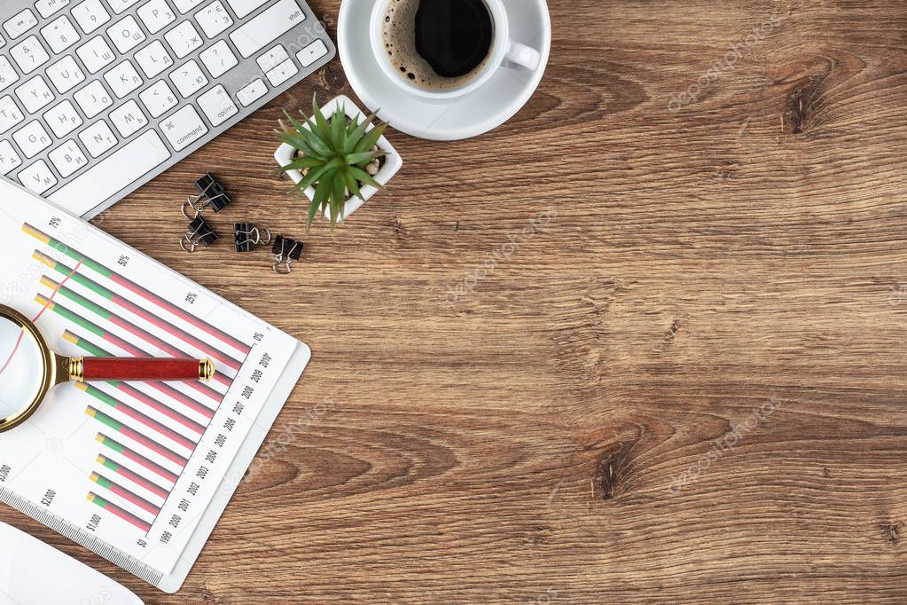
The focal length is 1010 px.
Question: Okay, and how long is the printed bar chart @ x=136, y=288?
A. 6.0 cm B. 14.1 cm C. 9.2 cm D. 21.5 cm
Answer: B

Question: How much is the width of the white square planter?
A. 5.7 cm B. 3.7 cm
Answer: A

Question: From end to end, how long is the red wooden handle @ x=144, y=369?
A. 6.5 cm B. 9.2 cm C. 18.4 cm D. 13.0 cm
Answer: A

